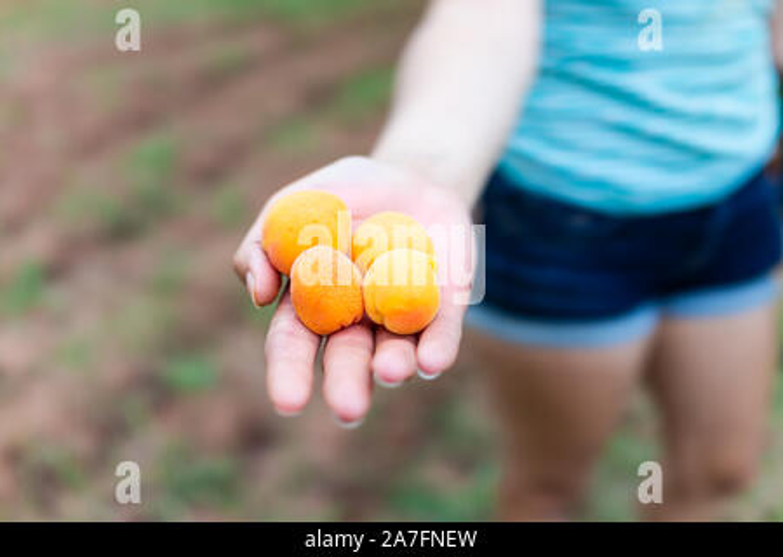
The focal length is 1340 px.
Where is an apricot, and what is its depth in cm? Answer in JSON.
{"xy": [305, 227], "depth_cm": 60.6}
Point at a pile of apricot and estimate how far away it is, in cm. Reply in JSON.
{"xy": [352, 265], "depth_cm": 63.6}
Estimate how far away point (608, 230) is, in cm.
77.9
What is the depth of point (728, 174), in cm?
79.2
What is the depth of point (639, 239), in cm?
78.3
